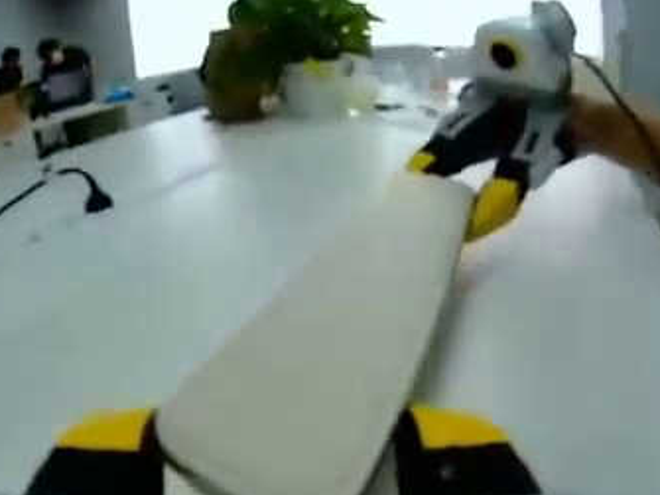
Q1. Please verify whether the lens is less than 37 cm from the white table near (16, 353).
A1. Yes.

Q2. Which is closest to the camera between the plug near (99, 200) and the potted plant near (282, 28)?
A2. The plug.

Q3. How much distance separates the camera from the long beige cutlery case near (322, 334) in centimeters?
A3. 12.5 cm.

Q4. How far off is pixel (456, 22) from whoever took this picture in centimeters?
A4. 209.9 cm.

